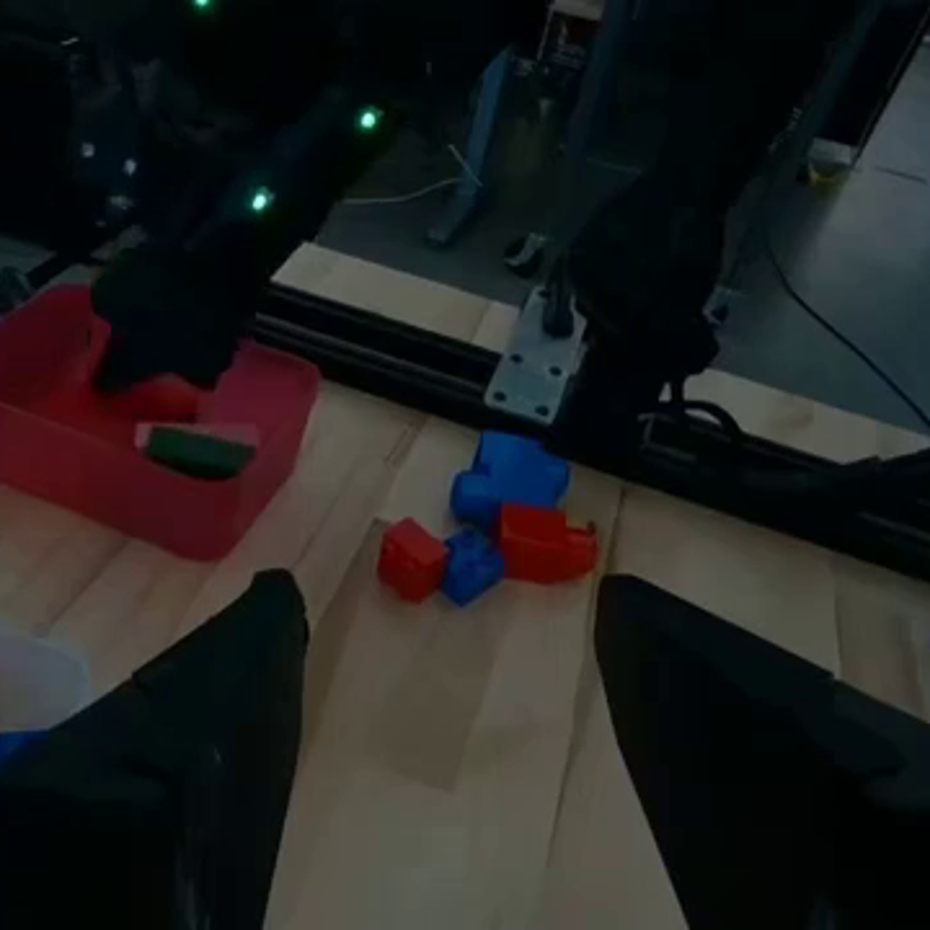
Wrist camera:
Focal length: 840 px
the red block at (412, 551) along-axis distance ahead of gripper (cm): 30.5
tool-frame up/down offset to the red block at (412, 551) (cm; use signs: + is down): 13.5
